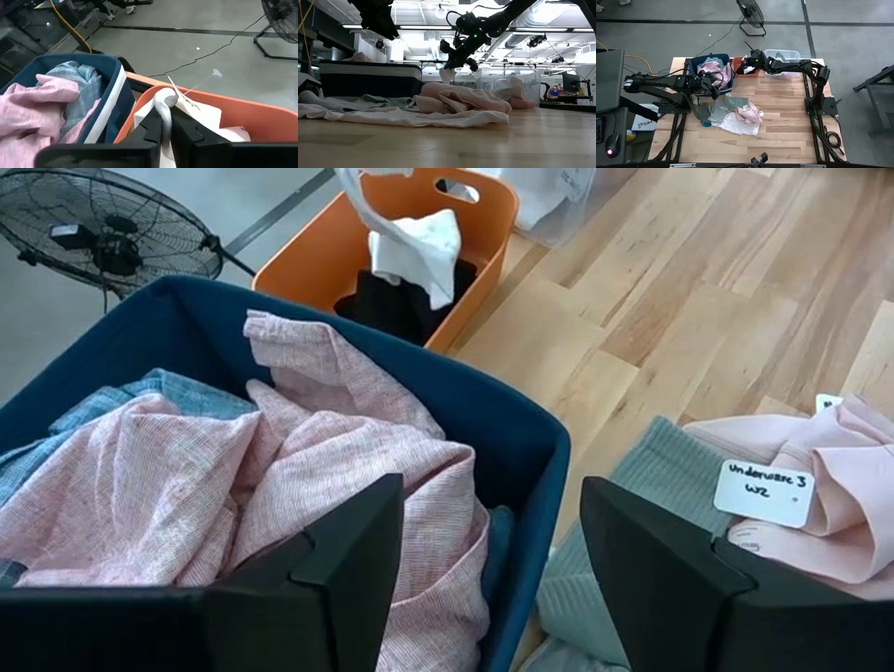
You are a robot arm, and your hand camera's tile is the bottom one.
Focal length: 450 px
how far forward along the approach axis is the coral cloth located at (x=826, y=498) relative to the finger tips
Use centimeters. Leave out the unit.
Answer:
14.2
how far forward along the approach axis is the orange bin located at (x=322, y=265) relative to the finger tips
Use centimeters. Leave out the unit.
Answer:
31.7
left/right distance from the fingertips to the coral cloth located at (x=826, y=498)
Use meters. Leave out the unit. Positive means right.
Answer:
0.215
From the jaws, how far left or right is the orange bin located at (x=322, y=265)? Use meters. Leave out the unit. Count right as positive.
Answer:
-0.123
